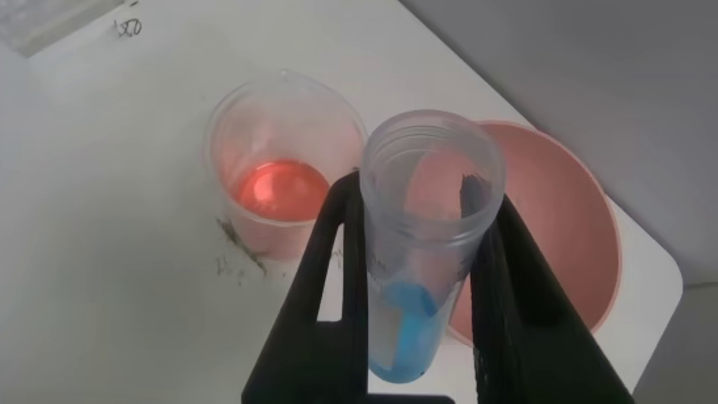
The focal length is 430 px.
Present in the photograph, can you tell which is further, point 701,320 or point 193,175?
point 701,320

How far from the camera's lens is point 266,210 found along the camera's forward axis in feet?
0.986

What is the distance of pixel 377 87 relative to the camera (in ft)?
1.160

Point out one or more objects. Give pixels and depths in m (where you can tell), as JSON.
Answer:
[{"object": "blue test tube", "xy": [421, 230], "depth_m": 0.096}, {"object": "beaker", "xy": [284, 164]}]

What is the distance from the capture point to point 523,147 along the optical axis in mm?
290

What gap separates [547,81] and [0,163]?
390mm

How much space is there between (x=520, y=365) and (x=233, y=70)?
1.039ft

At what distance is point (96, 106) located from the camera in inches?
11.91

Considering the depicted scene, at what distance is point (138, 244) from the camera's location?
0.917 ft

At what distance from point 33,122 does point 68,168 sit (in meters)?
0.040

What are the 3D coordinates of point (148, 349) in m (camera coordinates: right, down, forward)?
(-0.127, 0.090, 0.262)

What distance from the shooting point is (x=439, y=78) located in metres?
0.369

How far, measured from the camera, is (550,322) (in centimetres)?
7.8

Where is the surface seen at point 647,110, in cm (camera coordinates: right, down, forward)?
(20.7, -6.5, 29.3)

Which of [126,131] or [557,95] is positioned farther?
[557,95]

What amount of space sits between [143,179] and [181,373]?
0.129 metres

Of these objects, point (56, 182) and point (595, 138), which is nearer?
point (56, 182)

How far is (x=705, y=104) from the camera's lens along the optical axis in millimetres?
263
